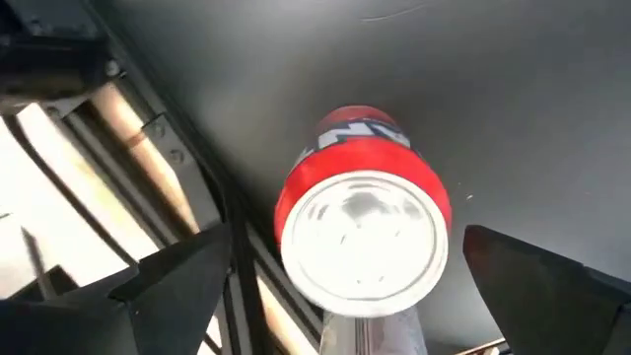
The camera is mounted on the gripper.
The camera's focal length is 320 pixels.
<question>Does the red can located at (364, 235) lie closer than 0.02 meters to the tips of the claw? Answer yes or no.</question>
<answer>yes</answer>
